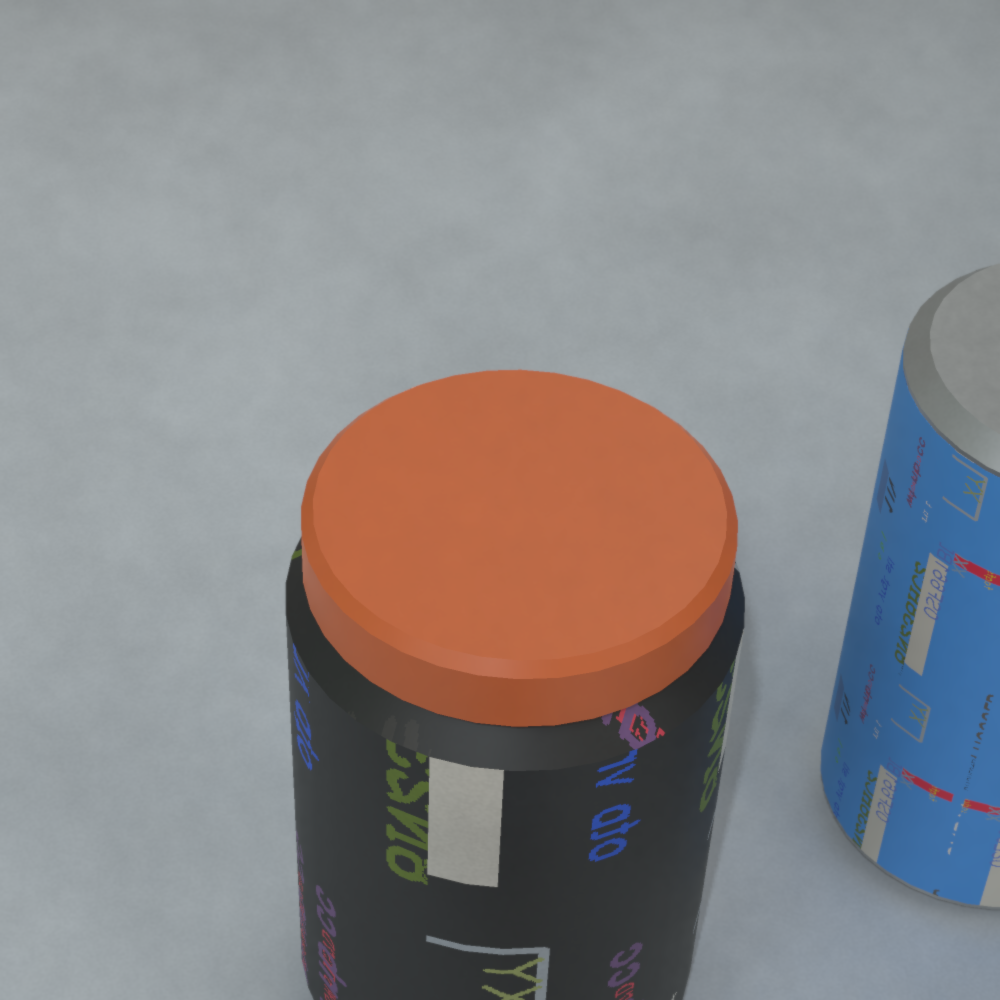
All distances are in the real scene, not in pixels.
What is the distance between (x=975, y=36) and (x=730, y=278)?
14.7cm

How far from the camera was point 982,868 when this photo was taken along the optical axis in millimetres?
455

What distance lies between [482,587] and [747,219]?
0.977 feet

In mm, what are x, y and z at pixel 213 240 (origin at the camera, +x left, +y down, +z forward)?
(77, -69, 618)

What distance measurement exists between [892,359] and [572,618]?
0.260 metres

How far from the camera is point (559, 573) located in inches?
14.17

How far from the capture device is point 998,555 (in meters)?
0.400

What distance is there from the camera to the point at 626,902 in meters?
0.391

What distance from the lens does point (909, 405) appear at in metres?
0.405

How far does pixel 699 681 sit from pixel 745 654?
150 mm

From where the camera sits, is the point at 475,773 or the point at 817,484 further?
the point at 817,484

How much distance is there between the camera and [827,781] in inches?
18.91

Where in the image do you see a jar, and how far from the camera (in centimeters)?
[509,693], 34.9 centimeters

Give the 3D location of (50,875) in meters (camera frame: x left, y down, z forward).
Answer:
(0.091, 0.076, 0.467)

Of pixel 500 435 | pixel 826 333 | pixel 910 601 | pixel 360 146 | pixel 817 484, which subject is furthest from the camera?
pixel 360 146

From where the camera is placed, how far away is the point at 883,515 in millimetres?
426

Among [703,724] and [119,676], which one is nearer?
[703,724]

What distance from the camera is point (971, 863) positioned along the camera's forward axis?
0.455 m
